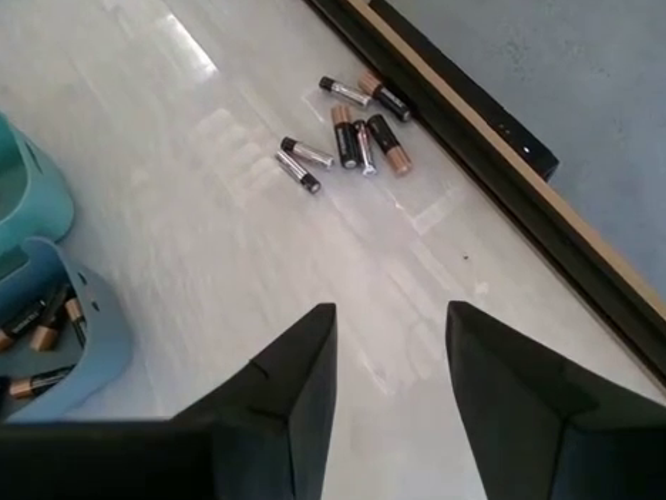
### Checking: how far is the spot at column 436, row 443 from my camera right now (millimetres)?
About 276 millimetres

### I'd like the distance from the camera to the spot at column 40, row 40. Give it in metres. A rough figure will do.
About 0.45 metres

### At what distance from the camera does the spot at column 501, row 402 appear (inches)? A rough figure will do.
About 3 inches

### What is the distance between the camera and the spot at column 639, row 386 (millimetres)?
About 264 millimetres

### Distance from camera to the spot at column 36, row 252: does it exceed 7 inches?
Yes

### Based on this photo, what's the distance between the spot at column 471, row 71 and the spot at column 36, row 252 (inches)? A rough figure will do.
About 50 inches

